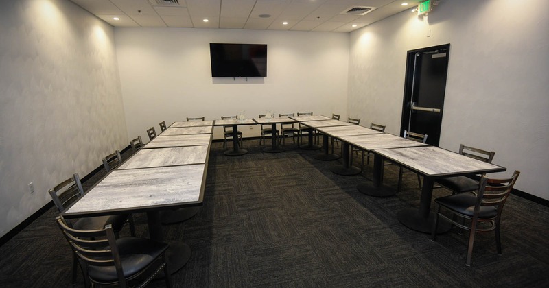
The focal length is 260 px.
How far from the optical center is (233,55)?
682 centimetres

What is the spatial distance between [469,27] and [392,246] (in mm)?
3704

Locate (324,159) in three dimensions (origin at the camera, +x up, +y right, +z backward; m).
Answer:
(-0.31, 1.00, -5.29)

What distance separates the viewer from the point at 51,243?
2.69 metres

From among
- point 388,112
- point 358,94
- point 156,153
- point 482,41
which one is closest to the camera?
point 156,153

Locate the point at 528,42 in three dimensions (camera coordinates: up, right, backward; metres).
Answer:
(1.29, 3.23, -3.35)

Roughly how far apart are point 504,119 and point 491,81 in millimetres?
589

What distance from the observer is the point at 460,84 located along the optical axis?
4.30m

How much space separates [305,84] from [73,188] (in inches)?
250

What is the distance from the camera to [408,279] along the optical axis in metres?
2.10

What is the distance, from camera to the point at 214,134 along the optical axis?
7.29 m

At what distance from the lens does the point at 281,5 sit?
4.84 m

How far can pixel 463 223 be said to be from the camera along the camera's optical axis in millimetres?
2867

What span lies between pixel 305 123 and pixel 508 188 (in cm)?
351

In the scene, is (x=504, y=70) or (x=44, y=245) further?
(x=504, y=70)

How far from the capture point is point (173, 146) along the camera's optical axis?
3469 millimetres

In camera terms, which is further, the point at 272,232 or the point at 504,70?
the point at 504,70

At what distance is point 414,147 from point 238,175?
2724 mm

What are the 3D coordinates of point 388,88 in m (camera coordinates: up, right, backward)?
(1.27, 2.62, -6.05)

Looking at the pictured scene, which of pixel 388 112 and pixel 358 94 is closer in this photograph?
pixel 388 112

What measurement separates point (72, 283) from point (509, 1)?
228 inches

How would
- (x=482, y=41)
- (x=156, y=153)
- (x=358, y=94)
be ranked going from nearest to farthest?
(x=156, y=153)
(x=482, y=41)
(x=358, y=94)

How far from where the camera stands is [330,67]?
764 cm
